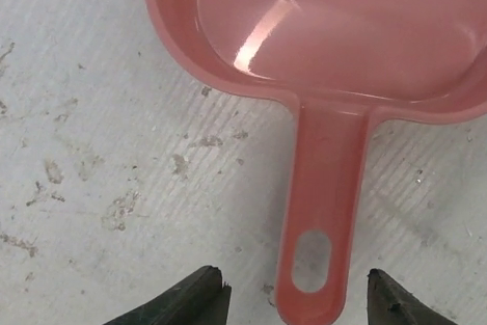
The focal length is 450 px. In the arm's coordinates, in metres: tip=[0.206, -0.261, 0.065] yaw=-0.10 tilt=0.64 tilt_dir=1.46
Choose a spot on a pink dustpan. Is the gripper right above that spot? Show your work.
Pink dustpan: pixel (371, 48)
Spot straight below the gripper: (298, 233)
Error right in the image: about 0.029 m
Error up in the image: about 0.078 m
Image right, in the arm's axes = (cos(yaw), sin(yaw)) = (cos(-0.10), sin(-0.10)) = (0.995, -0.100)
Image up, in the arm's axes = (-sin(yaw), cos(yaw)) = (0.100, 0.995)
Move = error right * image right + error up * image up = 0.029 * (0.995, -0.100) + 0.078 * (0.100, 0.995) = (0.037, 0.075) m
New position = tip + move = (0.206, -0.261) + (0.037, 0.075) = (0.243, -0.186) m
Distance to move = sqrt(0.037^2 + 0.075^2) = 0.084 m
Lined up (within 0.02 m)? 0.084 >= 0.02, so no
